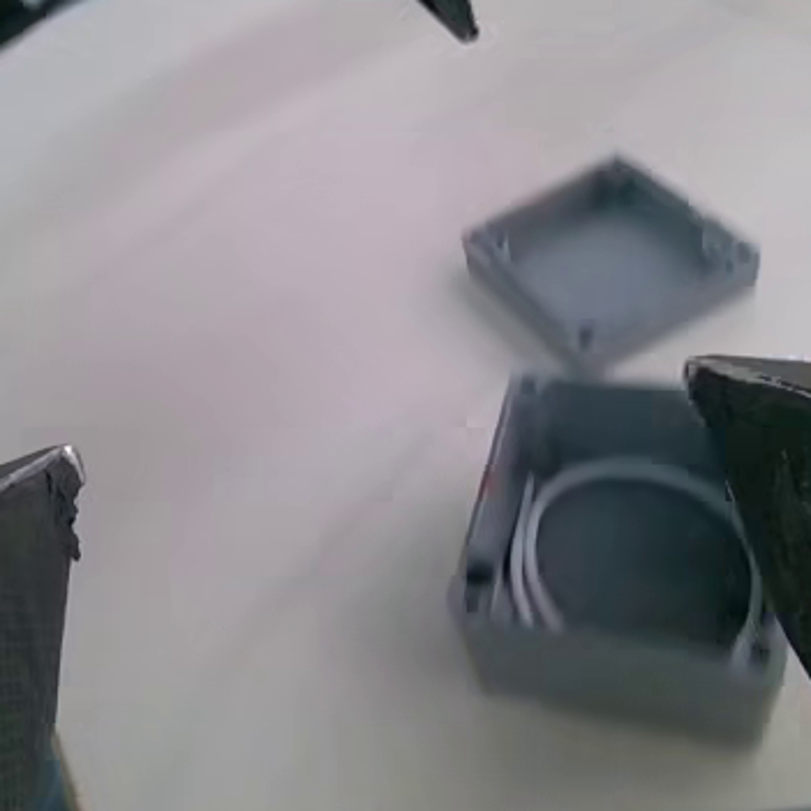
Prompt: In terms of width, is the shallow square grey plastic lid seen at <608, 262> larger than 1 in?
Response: yes

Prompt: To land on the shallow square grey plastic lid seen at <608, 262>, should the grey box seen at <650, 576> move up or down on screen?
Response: up

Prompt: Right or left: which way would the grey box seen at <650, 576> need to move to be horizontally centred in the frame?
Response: left

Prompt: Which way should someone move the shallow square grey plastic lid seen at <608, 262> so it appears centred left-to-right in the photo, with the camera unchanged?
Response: left

